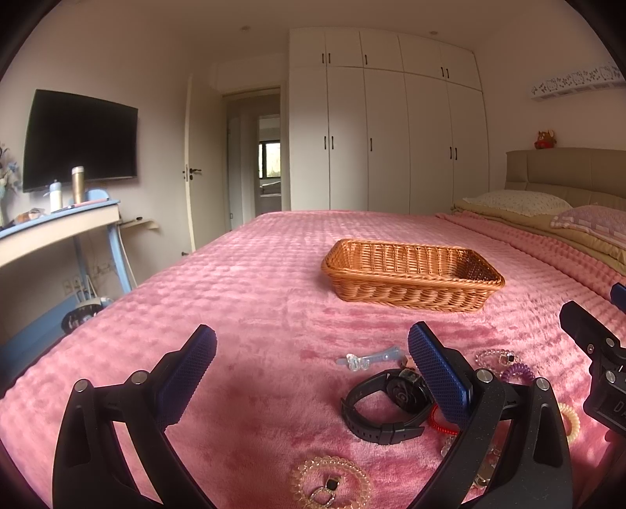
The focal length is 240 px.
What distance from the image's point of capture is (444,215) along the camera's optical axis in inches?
51.90

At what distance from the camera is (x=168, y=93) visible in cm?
148.7

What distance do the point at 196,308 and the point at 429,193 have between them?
231.5 cm

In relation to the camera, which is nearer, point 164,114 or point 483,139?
point 164,114

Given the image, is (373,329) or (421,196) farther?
(421,196)

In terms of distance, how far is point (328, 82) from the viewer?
183.2 cm

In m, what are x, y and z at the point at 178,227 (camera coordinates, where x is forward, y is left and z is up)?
(1.997, 1.257, 0.296)

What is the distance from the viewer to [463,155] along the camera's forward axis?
76.51 inches

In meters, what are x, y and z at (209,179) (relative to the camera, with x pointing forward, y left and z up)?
(2.453, 1.166, 0.899)

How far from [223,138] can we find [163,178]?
126.3 cm

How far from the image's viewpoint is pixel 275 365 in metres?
0.232

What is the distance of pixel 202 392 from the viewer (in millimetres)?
185

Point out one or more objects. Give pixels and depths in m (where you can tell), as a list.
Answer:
- desk (59, 231)
- clear blue hair clip (368, 358)
- bead bracelet (495, 356)
- wall TV (80, 139)
- wicker basket (411, 291): 0.325 m
- ring (331, 484)

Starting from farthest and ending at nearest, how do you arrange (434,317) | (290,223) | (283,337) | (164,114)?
(164,114) → (290,223) → (434,317) → (283,337)

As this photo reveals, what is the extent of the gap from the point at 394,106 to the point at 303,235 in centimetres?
190.3

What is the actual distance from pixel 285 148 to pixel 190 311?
231.3 centimetres

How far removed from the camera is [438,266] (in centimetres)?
44.9

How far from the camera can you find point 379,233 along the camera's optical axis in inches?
33.47
